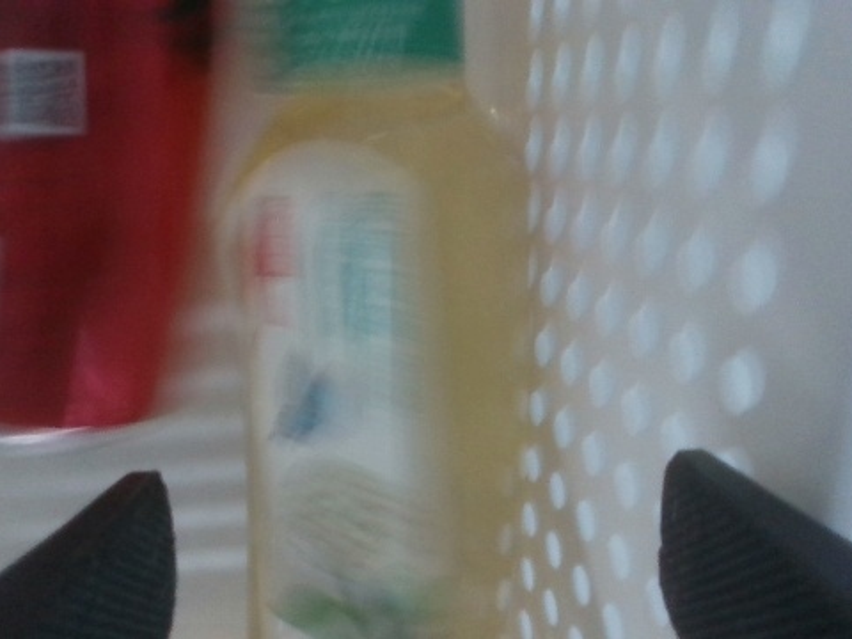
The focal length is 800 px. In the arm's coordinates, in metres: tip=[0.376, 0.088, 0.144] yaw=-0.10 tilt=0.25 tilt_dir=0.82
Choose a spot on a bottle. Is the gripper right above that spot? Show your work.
Bottle: at (373, 233)
Spot straight below the gripper: (365, 398)
Offset right in the picture ≈ 0.004 m
Offset up in the picture ≈ 0.040 m
Picture right, in the arm's axes = (cos(yaw), sin(yaw)) = (cos(-0.10), sin(-0.10)) = (0.995, -0.100)
Picture up, in the arm's axes = (-sin(yaw), cos(yaw)) = (0.100, 0.995)
Move = offset right * picture right + offset up * picture up = 0.004 * (0.995, -0.100) + 0.040 * (0.100, 0.995) = (0.008, 0.039) m
New position = tip + move = (0.376, 0.088) + (0.008, 0.039) = (0.384, 0.127) m
Length of the move = sqrt(0.008^2 + 0.039^2) = 0.040 m
Lined up (within 0.02 m)? 0.040 >= 0.02, so no
